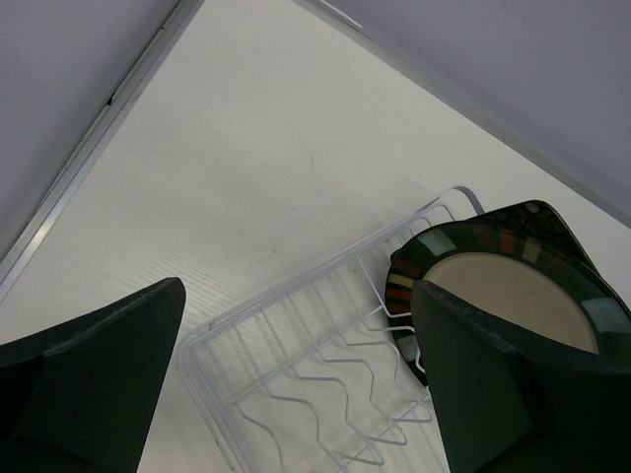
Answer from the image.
Question: how far the spot at (430,242) from the spot at (623,337)
[millimeters]
Answer: About 153 mm.

Question: How far into the scene is the spot at (430,242), counting from the camera in millimeters?
Answer: About 350 mm.

Question: By how much does the camera's distance to the spot at (470,133) exceed its distance to the spot at (219,209) in millimeters?
Answer: About 152 mm.

Question: What distance separates the spot at (623,337) from the camera in millimeters?
Answer: About 260 mm.

Question: what depth is the spot at (571,113) at
[millimeters]
Answer: About 529 mm.

Question: From the spot at (219,209), how far is the spot at (515,132) in millimeters?
Answer: About 472 mm.

